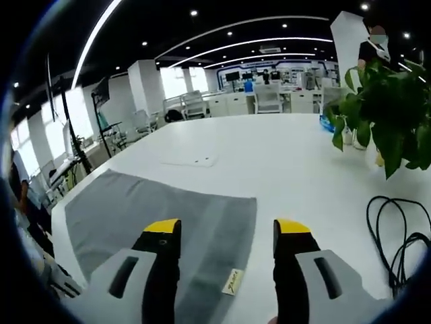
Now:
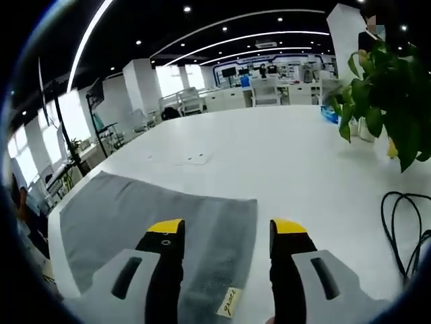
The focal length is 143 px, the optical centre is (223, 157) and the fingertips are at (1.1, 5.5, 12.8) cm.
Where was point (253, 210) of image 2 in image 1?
[253, 207]
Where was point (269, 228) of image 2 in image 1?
[272, 227]
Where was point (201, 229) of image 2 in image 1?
[207, 223]
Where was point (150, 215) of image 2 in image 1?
[160, 211]
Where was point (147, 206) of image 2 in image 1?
[158, 203]
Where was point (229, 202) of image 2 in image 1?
[232, 199]
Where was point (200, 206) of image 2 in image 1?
[206, 203]
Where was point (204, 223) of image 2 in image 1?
[210, 217]
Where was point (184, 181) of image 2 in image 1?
[191, 180]
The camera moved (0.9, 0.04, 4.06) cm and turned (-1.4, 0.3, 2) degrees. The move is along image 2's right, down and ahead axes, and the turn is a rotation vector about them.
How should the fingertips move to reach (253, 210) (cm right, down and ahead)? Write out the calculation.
In image 1: (253, 207)
Lens distortion: small
Without the rotation = (253, 207) rotated by (1.4, -0.3, -2) degrees = (254, 202)
Parallax in y = 202 − 210 = -8 px, too small to triangulate
Depth by eye ≈ 20.8 cm
Right of the camera ≈ 4.7 cm
Down from the camera ≈ 8.2 cm
From the fingertips = (right, down, depth) − fingertips = (4.7, 8.2, 20.8) − (1.1, 5.5, 12.8) = (3.6, 2.7, 8.0) cm
Between the fingers? no
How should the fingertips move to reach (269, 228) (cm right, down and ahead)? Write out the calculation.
In image 1: (272, 227)
Lens distortion: too large to triangulate
Depth by eye ≈ 17.5 cm
Right of the camera ≈ 6.5 cm
Down from the camera ≈ 10.0 cm
From the fingertips = (right, down, depth) − fingertips = (6.5, 10.0, 17.5) − (1.1, 5.5, 12.8) = (5.4, 4.5, 4.7) cm
Between the fingers? no
